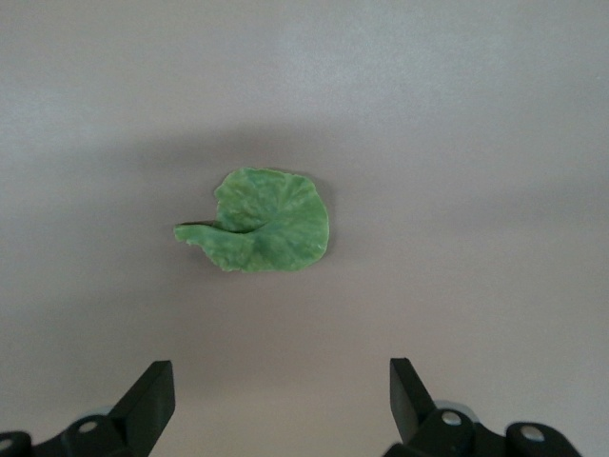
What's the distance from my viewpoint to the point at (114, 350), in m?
0.398 metres
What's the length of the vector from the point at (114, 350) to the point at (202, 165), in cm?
23.1 centimetres
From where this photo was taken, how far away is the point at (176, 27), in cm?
30.0 centimetres
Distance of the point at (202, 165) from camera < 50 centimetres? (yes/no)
yes
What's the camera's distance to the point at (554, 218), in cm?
35.3 centimetres
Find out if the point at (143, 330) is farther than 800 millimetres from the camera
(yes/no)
no
